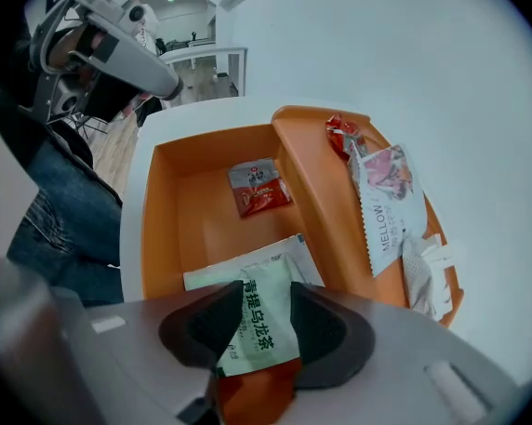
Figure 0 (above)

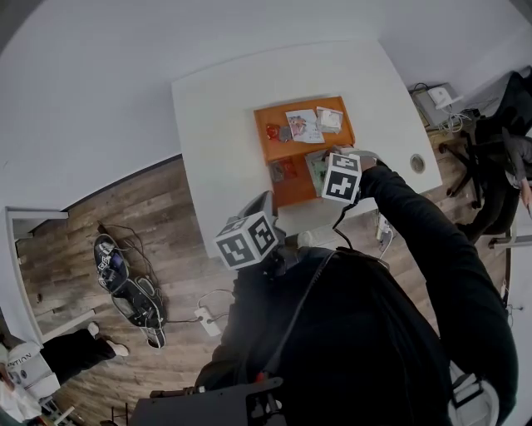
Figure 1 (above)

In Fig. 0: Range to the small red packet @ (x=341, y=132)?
9.0 cm

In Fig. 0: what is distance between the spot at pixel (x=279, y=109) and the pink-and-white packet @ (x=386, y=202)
12.5 cm

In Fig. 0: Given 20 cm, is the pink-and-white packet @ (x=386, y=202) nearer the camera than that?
yes

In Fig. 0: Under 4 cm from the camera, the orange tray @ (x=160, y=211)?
no

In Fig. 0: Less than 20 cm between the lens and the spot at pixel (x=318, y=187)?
yes

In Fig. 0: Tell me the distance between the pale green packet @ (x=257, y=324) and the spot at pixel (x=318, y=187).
11.9 cm

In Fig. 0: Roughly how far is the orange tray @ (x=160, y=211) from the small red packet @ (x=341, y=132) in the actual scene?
16.1 cm

